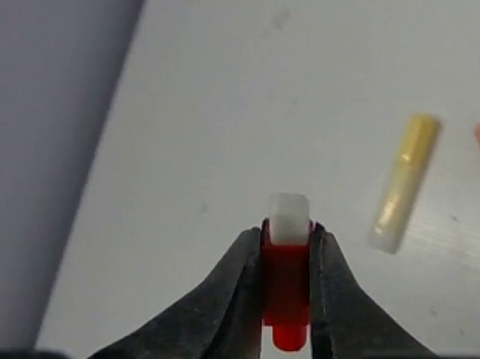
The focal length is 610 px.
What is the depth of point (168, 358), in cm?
7.3
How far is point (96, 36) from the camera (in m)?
0.811
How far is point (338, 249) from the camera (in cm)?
12.8
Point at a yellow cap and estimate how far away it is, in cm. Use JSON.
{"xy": [423, 129], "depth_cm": 50.3}
